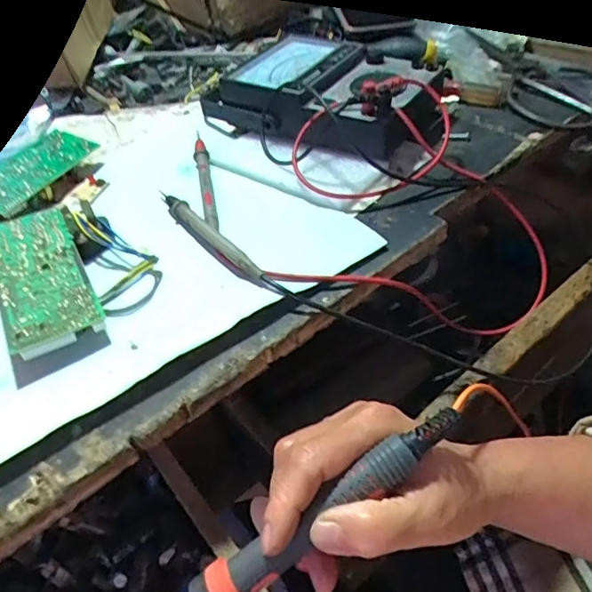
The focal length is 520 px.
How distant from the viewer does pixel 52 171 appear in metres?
0.421

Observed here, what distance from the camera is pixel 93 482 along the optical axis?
0.878ft

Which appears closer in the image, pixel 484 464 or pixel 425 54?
pixel 484 464

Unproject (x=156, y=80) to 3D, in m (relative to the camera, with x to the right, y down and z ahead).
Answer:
(-0.148, -0.228, 0.555)

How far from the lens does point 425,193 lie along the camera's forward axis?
0.382 meters

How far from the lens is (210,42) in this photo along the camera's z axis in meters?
0.561

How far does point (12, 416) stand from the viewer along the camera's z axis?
286mm

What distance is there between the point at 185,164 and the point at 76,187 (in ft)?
0.296

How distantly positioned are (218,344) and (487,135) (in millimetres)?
287

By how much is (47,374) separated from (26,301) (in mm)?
50

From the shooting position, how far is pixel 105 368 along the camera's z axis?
0.300m

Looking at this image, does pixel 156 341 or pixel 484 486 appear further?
pixel 156 341

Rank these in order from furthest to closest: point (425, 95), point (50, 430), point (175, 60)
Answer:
1. point (175, 60)
2. point (425, 95)
3. point (50, 430)

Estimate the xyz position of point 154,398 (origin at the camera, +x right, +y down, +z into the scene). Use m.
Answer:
(-0.078, 0.056, 0.289)

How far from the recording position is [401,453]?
244 millimetres

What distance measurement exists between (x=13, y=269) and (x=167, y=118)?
8.38 inches

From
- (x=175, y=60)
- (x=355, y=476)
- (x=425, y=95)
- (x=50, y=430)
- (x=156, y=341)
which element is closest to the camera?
(x=355, y=476)

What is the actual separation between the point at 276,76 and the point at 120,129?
154mm

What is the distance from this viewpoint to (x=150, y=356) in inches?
11.84

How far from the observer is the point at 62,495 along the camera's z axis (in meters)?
0.261

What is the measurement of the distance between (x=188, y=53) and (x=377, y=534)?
1.703 feet

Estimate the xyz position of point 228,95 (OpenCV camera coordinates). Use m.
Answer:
(-0.055, -0.165, 0.431)

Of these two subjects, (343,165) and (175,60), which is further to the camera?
(175,60)
